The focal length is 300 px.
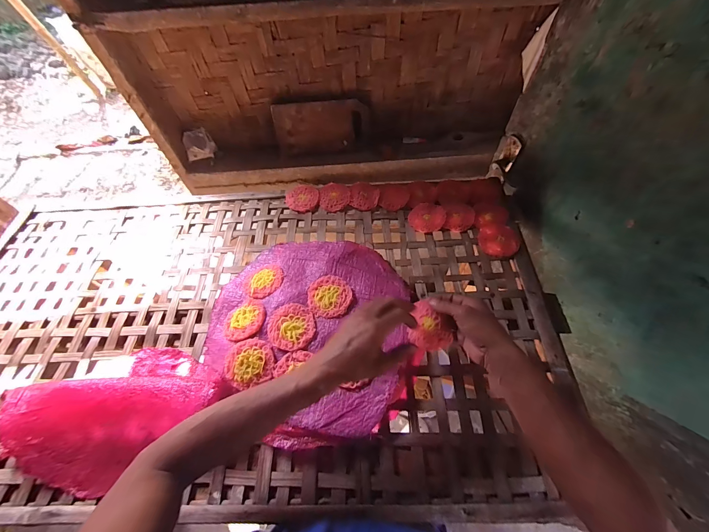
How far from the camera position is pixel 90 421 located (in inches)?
17.44

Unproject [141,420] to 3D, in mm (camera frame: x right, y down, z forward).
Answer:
(-304, 220, 430)

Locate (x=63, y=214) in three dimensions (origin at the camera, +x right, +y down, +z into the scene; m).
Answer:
(-0.706, -0.125, 0.734)

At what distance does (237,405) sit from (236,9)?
750 millimetres

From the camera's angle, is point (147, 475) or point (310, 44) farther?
point (310, 44)

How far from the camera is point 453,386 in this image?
0.486 m

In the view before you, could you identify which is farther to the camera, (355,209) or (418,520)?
(355,209)

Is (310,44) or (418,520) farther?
(310,44)

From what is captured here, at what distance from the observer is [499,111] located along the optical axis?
903 mm

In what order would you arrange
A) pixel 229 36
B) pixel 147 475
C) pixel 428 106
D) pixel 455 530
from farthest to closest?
pixel 455 530 → pixel 428 106 → pixel 229 36 → pixel 147 475

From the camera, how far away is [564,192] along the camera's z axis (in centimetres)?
59.0

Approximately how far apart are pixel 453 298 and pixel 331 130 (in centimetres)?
66.6

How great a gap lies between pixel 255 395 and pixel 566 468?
36.3 centimetres

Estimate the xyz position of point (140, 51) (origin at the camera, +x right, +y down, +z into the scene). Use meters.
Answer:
(-0.518, -0.518, 0.731)

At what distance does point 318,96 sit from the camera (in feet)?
2.821

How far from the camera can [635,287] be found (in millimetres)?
512

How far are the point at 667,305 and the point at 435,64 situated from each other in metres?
0.744

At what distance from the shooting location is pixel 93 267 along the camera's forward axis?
65.0 centimetres

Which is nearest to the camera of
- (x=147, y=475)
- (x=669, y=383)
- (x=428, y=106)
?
(x=147, y=475)

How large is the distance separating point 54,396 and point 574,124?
0.940m

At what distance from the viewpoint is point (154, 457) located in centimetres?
31.9

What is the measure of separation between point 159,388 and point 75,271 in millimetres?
404

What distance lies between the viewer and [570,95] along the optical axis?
514 millimetres
